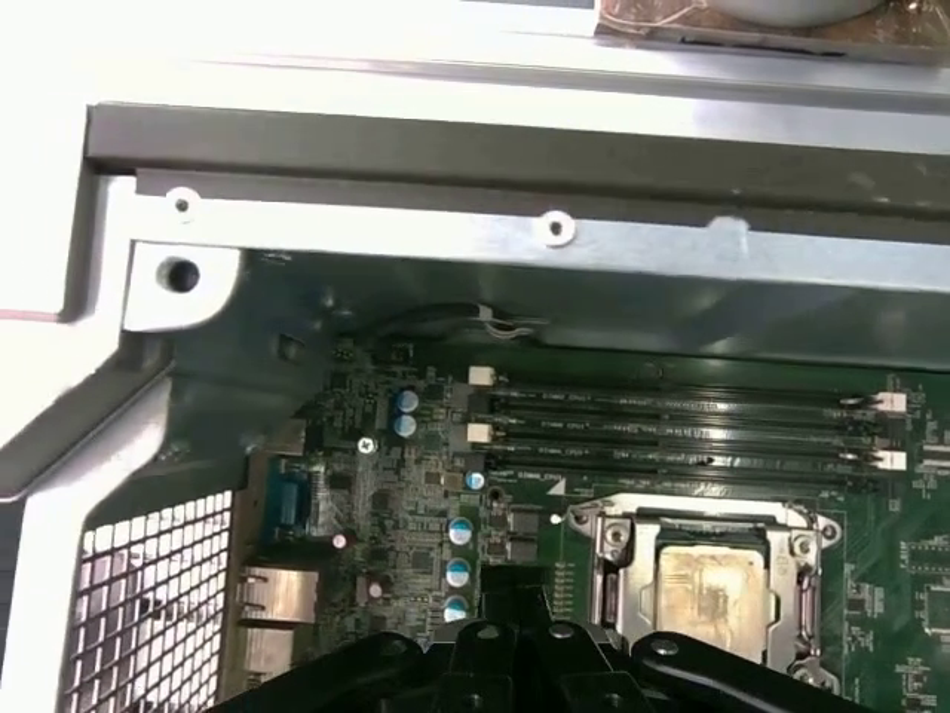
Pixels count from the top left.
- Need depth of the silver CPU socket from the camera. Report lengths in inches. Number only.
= 8
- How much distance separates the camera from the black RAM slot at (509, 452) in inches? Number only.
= 9
